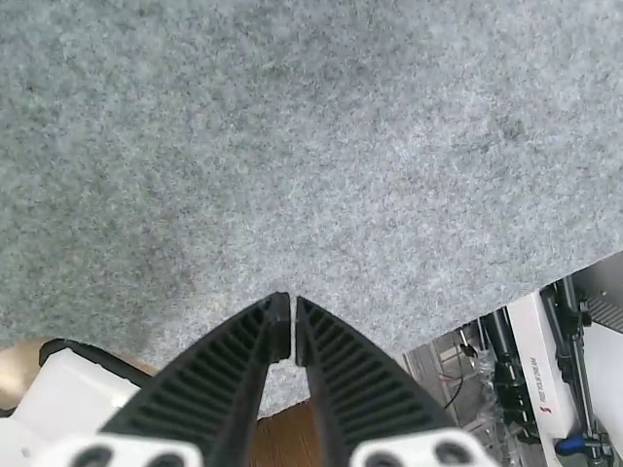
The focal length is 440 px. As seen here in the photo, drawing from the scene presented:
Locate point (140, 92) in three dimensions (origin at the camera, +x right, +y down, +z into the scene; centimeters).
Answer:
(-8.1, -6.3, 19.8)

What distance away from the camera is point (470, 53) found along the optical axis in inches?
9.14

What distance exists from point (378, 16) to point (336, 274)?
133 millimetres

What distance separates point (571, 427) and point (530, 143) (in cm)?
112.7

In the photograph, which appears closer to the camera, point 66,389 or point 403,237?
point 66,389

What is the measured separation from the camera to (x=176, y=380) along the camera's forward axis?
92 mm

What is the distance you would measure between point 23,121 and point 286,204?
121 millimetres

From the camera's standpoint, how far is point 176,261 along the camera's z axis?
21.8cm

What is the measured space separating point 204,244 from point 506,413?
1301 mm

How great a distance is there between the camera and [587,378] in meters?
1.089

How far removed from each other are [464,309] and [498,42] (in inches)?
6.00

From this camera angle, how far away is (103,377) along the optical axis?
0.215 m

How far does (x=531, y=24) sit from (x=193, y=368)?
24.5 centimetres

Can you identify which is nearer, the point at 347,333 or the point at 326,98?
the point at 347,333

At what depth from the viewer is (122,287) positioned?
0.214 meters

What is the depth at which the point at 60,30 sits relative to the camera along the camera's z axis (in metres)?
0.185

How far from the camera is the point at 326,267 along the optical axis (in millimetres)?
239

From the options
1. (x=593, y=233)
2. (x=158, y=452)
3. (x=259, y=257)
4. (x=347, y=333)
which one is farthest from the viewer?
(x=593, y=233)

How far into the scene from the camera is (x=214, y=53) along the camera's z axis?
202 mm

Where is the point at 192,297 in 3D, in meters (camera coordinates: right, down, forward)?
(-0.066, 0.032, 0.224)

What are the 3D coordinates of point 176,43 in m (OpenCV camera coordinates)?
(-0.065, -0.085, 0.197)

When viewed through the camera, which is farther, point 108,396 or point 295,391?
point 295,391

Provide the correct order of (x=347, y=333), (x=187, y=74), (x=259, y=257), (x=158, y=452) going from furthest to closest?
(x=259, y=257), (x=187, y=74), (x=347, y=333), (x=158, y=452)
